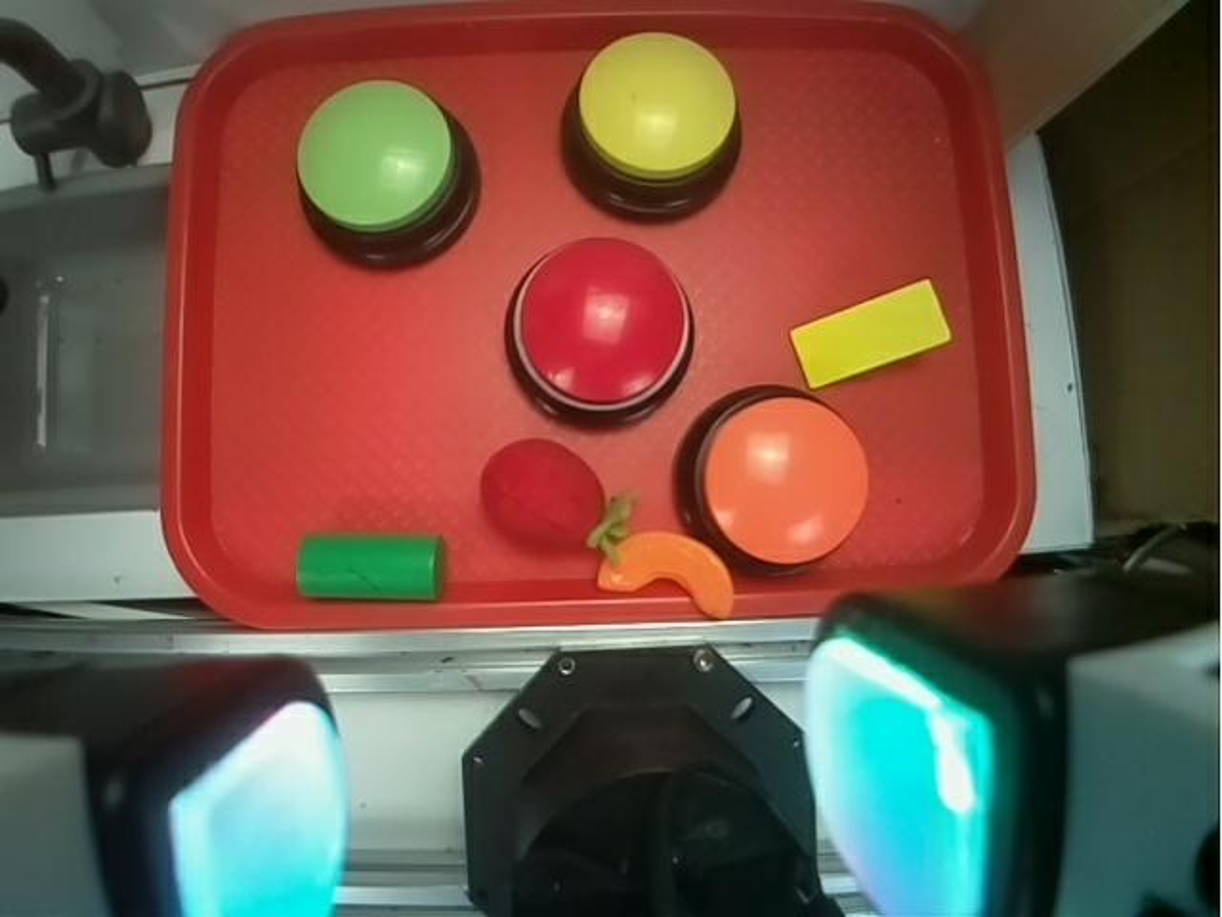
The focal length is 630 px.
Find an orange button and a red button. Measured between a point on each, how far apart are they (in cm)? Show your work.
Orange button: pixel (783, 478), depth ≈ 26.4 cm
Red button: pixel (600, 325), depth ≈ 26.2 cm
Offset across the image ≈ 10.0 cm
Depth offset = 26.4 - 26.2 = 0.2 cm
Total distance = √(offset across the image² + depth offset²) = √(10.0² + 0.2²) = 10.0 cm
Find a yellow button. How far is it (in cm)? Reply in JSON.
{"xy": [657, 106], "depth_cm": 26.8}
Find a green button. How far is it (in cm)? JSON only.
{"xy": [377, 157], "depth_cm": 26.9}
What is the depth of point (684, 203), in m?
0.286
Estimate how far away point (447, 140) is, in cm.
27.1
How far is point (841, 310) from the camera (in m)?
0.299
